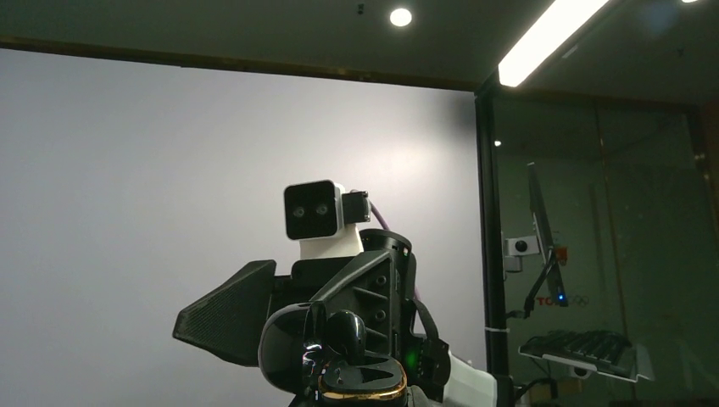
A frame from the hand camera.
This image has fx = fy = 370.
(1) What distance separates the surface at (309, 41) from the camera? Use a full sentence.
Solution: The depth of the surface at (309, 41) is 241.2 cm.
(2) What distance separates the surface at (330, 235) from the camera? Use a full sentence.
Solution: The depth of the surface at (330, 235) is 25.3 cm.
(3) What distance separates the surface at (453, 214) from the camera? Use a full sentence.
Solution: The depth of the surface at (453, 214) is 76.5 cm.
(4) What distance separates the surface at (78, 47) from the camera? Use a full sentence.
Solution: The depth of the surface at (78, 47) is 227.3 cm.
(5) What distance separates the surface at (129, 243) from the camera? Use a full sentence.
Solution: The depth of the surface at (129, 243) is 65.8 cm.
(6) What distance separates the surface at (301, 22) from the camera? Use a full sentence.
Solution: The depth of the surface at (301, 22) is 223.7 cm.
